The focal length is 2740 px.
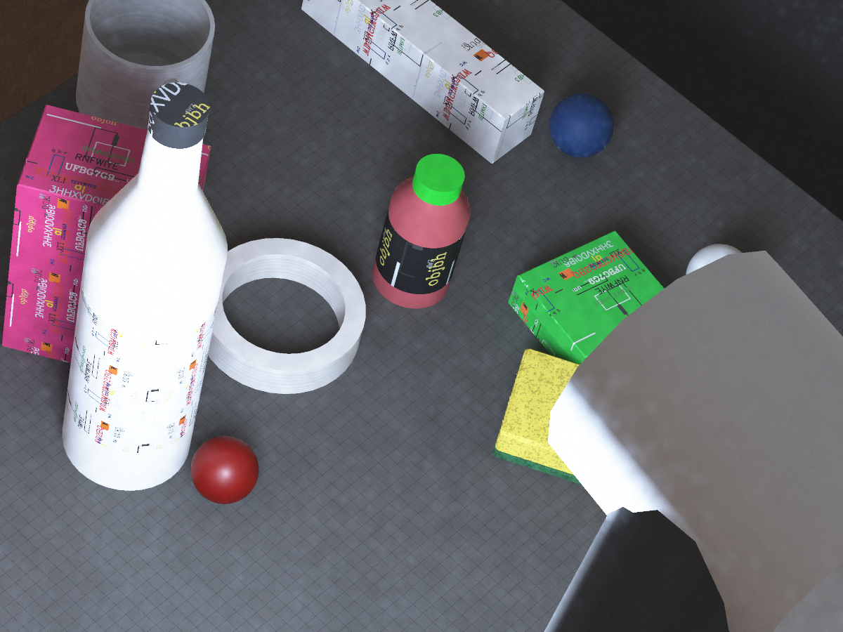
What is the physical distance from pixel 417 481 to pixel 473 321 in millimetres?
130

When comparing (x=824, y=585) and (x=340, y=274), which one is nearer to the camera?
(x=824, y=585)

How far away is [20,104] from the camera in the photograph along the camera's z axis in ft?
7.74

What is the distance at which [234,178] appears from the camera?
1761mm

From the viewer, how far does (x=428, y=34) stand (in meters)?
1.80

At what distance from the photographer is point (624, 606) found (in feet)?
2.94

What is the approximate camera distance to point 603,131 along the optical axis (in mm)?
1796

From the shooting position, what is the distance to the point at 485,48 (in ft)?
5.92

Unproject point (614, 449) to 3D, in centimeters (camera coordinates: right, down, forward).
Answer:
(6.4, 4.4, 91.2)

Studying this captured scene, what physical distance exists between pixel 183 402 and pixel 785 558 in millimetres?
726

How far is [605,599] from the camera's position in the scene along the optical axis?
2.957ft

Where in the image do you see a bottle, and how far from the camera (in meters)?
(147,308), 1.465 meters

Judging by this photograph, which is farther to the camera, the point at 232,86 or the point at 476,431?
the point at 232,86

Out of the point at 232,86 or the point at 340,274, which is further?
the point at 232,86

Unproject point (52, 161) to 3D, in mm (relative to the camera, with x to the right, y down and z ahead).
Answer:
(-208, -87, 1543)

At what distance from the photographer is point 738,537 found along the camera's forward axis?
88.1cm

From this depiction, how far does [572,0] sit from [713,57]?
0.14 m

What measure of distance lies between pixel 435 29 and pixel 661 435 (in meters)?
0.94
